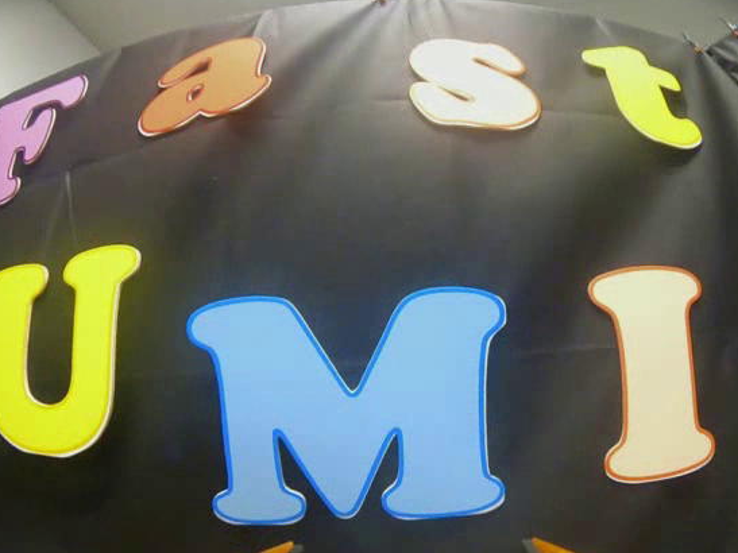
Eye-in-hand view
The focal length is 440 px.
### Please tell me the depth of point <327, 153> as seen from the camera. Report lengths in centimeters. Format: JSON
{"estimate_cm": 53.9}

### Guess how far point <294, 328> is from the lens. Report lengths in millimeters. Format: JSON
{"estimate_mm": 452}

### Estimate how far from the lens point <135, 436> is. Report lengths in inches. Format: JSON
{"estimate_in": 16.3}

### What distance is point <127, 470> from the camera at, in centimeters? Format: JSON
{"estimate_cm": 40.1}

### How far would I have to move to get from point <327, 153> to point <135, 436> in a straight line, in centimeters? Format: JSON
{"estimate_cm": 45.1}

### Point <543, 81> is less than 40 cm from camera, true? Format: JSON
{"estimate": false}

